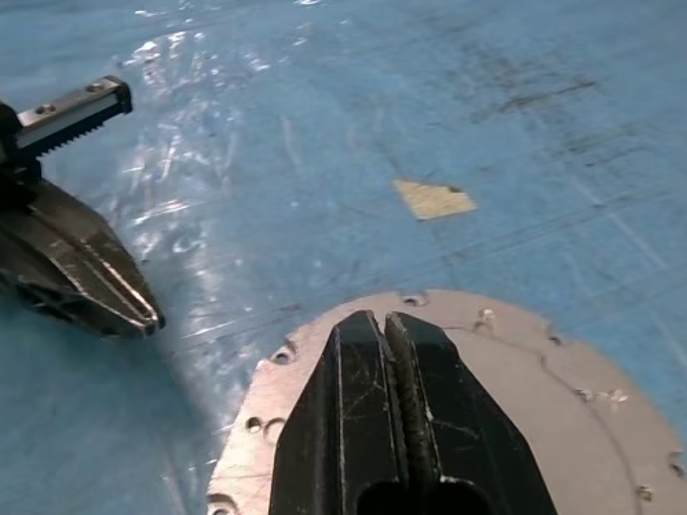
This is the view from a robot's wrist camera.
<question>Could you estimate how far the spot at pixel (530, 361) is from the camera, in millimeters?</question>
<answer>In camera coordinates, the spot at pixel (530, 361) has a depth of 121 mm.</answer>
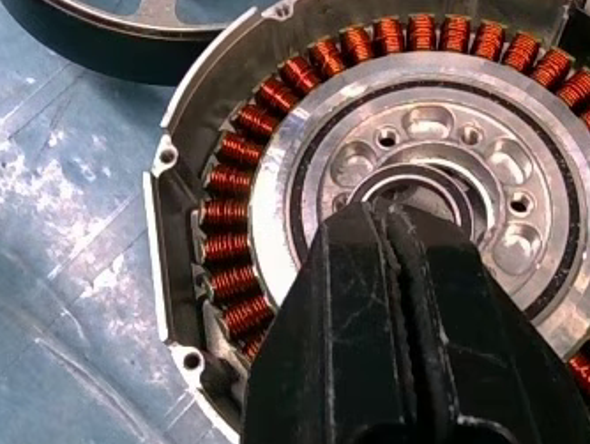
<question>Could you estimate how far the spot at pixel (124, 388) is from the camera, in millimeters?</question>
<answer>In camera coordinates, the spot at pixel (124, 388) has a depth of 141 mm.</answer>
